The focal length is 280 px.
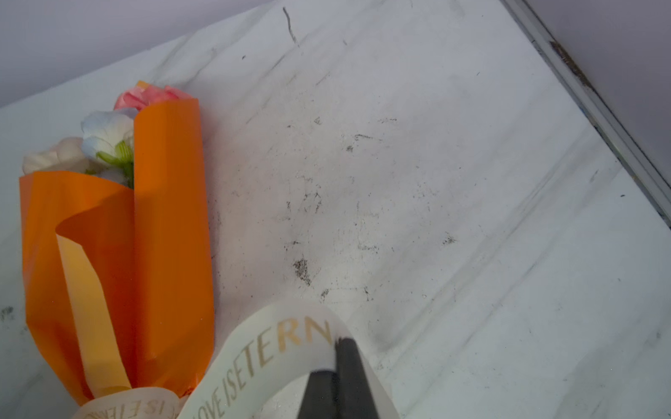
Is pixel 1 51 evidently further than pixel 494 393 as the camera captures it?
Yes

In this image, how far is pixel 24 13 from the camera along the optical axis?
356mm

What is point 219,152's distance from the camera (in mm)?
358

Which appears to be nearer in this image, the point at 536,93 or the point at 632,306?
the point at 632,306

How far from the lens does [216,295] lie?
309mm

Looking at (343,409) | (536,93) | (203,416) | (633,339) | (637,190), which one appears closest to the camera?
(343,409)

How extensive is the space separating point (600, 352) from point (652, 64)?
0.28 m

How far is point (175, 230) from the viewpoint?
26.3 centimetres

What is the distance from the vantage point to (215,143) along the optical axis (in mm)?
362

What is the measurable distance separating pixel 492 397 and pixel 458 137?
239 mm

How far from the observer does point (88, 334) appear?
0.695ft

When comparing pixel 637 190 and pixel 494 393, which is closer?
pixel 494 393

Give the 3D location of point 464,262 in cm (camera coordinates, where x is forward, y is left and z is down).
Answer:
(28.6, -12.8, 4.9)

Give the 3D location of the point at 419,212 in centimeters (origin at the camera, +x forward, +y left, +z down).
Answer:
(30.6, -9.0, 0.2)

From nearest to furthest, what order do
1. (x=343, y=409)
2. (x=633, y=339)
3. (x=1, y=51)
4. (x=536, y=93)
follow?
1. (x=343, y=409)
2. (x=633, y=339)
3. (x=536, y=93)
4. (x=1, y=51)

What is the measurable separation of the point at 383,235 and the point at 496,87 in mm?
217

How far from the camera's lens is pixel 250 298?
0.30 meters

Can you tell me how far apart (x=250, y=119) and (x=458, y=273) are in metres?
0.30

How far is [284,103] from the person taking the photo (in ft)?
1.20

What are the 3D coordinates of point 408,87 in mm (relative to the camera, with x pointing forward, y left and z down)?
(349, -91, -144)

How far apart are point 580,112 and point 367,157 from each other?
24.0 centimetres

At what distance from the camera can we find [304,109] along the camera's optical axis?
35.9 centimetres

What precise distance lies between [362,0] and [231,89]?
22.2cm
